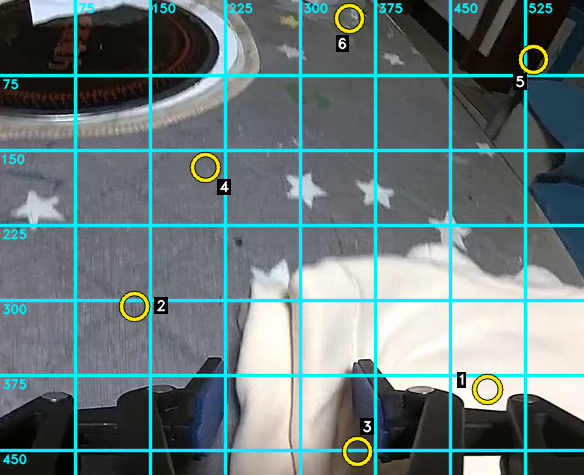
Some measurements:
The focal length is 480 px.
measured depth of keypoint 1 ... 17.4 centimeters.
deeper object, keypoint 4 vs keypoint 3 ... Keypoint 4.
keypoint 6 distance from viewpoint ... 50.2 centimeters.
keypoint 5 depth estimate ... 221.9 centimeters.
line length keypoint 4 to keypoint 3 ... 17.6 centimeters.
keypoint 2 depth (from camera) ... 19.3 centimeters.
